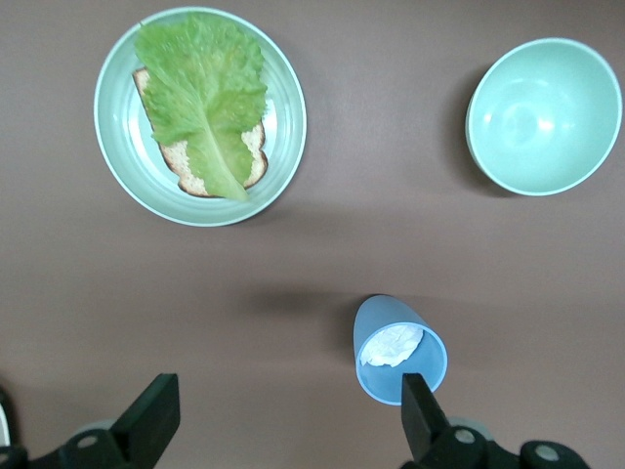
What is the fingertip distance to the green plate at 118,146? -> 12.3 inches in a straight line.
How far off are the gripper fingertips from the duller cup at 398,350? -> roughly 9.4 inches
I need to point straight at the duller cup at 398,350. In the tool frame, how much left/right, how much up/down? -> In the tool frame, pointing the fingers straight at the duller cup at 398,350 calls for a shift of 3.7 inches right and 2.7 inches down.
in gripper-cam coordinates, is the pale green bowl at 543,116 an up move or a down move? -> Head up to aim at the pale green bowl at 543,116.
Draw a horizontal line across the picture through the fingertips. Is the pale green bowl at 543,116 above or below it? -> In the picture, the pale green bowl at 543,116 is above the fingertips.
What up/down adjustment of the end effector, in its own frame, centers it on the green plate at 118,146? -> The TCP, moving up or down in the gripper frame to center on the green plate at 118,146, needs to go 5.3 inches up.
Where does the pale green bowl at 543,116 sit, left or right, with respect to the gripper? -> Looks like right.
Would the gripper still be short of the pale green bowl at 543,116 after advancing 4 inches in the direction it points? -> Yes.
